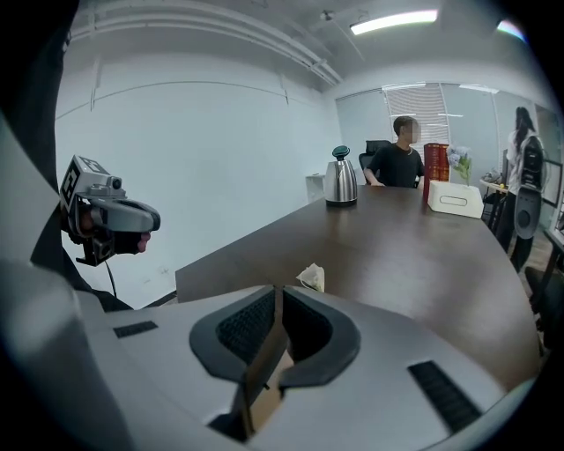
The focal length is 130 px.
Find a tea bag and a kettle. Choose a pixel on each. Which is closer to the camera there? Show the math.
Tea bag: pixel (311, 277), depth ~ 23.8 cm
Kettle: pixel (341, 183), depth ~ 53.9 cm
Compare the depths: 23.8 < 53.9
Answer: tea bag
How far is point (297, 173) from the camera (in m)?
2.125
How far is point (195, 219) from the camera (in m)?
1.308
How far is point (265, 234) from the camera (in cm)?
47.0
